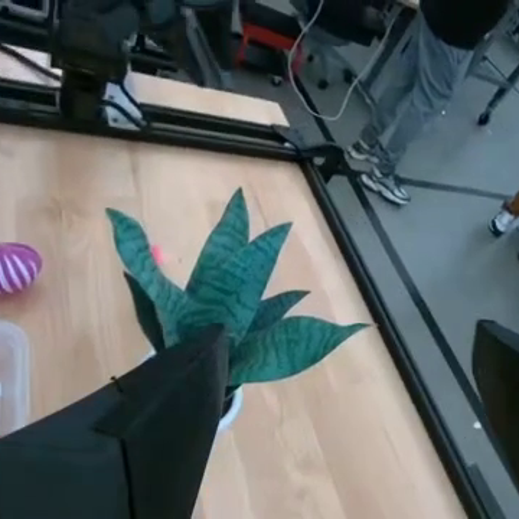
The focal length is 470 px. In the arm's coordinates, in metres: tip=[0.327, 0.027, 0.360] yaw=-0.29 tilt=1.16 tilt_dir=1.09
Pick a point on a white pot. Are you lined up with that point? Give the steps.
White pot: pixel (232, 413)
Spot straight below the gripper: below the picture
Offset right in the picture ≈ 0.054 m
Offset up in the picture ≈ 0.125 m
Picture right, in the arm's axes = (cos(yaw), sin(yaw)) = (cos(-0.29), sin(-0.29)) = (0.958, -0.286)
Picture up, in the arm's axes = (-sin(yaw), cos(yaw)) = (0.286, 0.958)
Move = offset right · picture right + offset up · picture up = 0.054 · (0.958, -0.286) + 0.125 · (0.286, 0.958) = (0.087, 0.104) m
New position = tip + move = (0.327, 0.027) + (0.087, 0.104) = (0.414, 0.131) m
Length of the move = √(0.087² + 0.104²) = 0.136 m
Lined up (within 0.02 m)? 0.136 ≥ 0.02, so no
